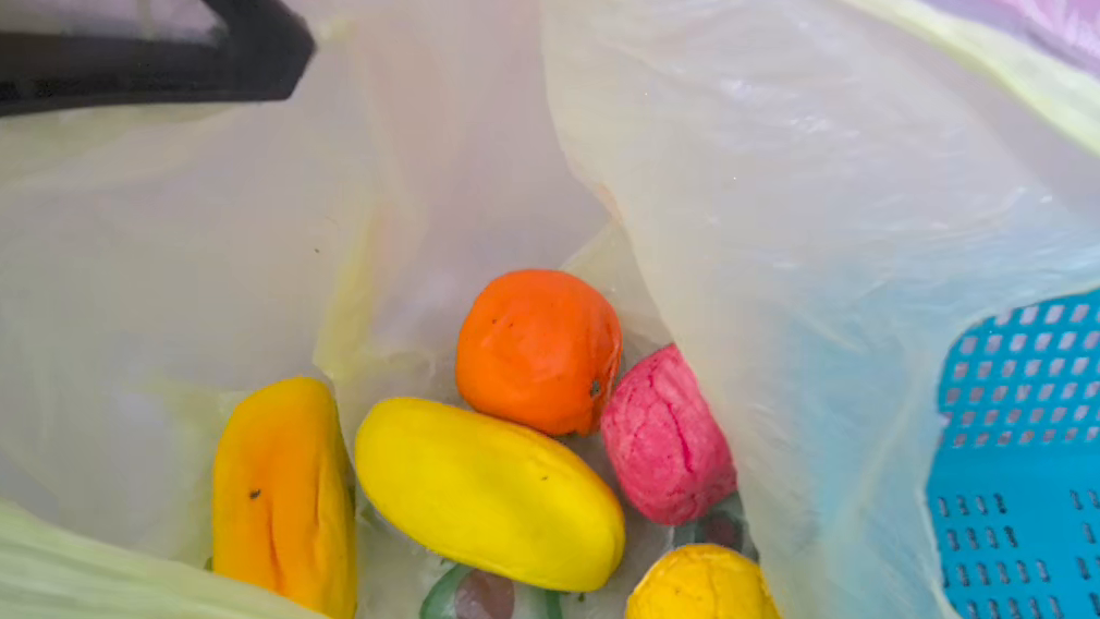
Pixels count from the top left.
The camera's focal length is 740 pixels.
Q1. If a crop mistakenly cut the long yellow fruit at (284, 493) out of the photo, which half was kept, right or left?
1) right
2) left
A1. 1

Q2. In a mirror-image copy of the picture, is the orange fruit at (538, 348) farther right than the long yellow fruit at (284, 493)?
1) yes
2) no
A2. 2

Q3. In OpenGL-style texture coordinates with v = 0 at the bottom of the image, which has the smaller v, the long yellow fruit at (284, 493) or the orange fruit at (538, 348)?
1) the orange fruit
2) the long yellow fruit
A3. 2

